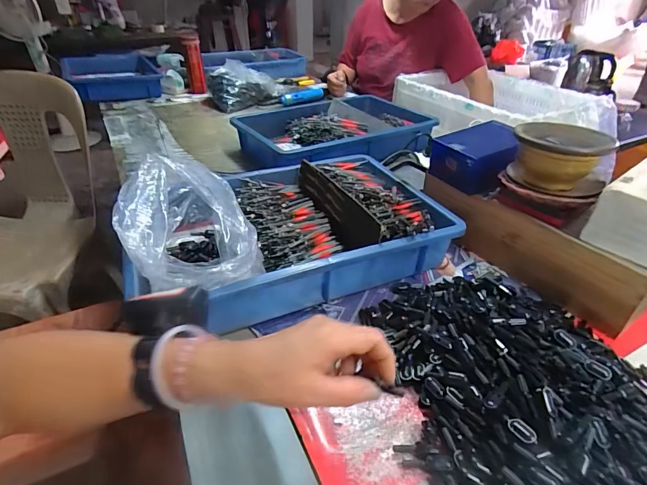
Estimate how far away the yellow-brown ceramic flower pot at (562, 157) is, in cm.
49.6
